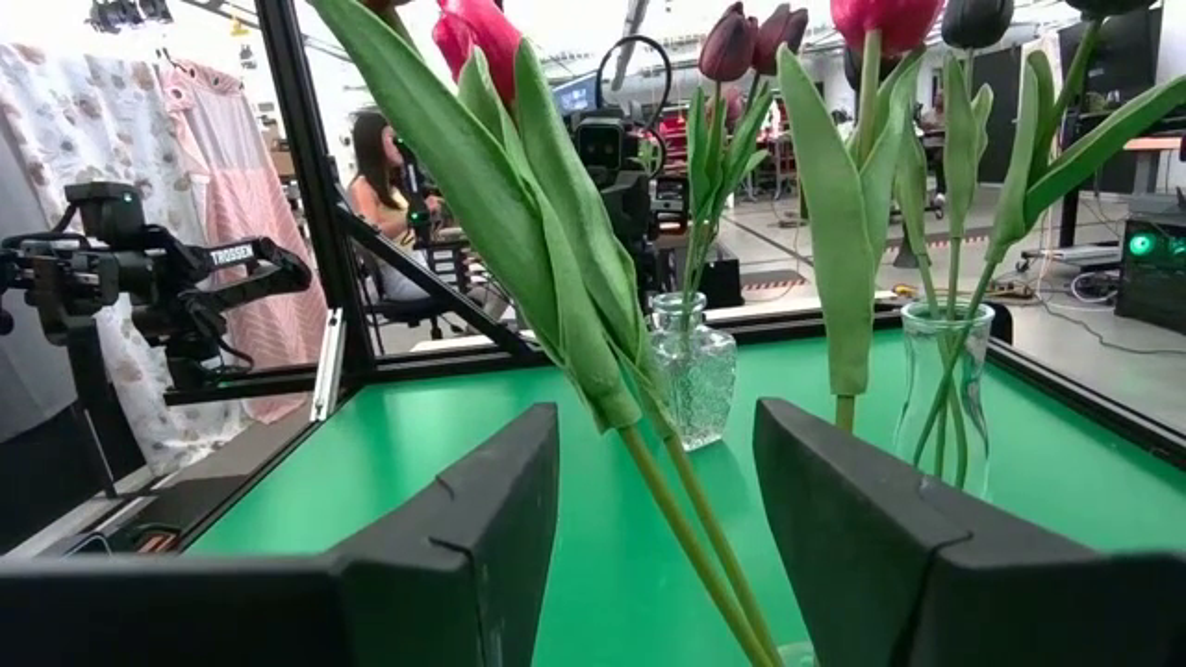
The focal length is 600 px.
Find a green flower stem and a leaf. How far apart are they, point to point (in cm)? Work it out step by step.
Green flower stem: at (664, 499), depth ≈ 15.1 cm
Leaf: at (829, 176), depth ≈ 17.5 cm
Offset across the image ≈ 10.1 cm
Depth offset = 17.5 - 15.1 = 2.4 cm
Distance = sqrt(offset across the image^2 + depth offset^2) = sqrt(10.1^2 + 2.4^2) = 10.4 cm
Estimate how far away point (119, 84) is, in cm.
259.5
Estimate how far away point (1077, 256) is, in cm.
333.4
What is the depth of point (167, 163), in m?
2.79
